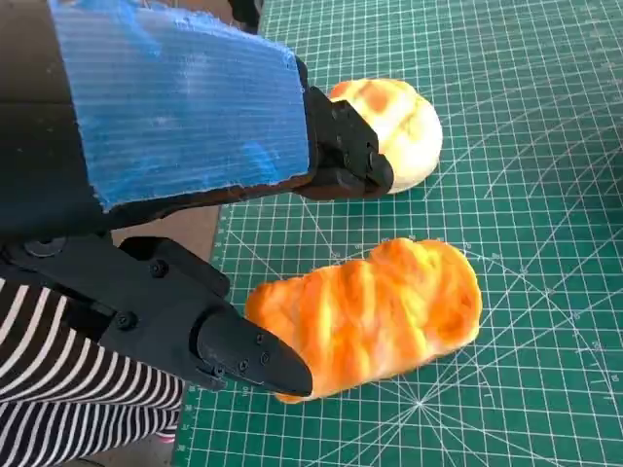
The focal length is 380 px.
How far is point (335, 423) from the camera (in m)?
0.189
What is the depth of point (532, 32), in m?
0.276
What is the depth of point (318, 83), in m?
0.295
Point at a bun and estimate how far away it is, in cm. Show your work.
Location: (391, 131)
Edge pixels: (366, 79), (427, 175)
Size in the image = √((427 − 366)² + (175 − 79)²) = 114 px
Actual size ≈ 6.8 cm
Depth = focal length × actual size ÷ size in the image = 380 × 6.8 ÷ 114 = 22.7 cm
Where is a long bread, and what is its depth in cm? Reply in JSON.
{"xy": [375, 315], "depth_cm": 15.2}
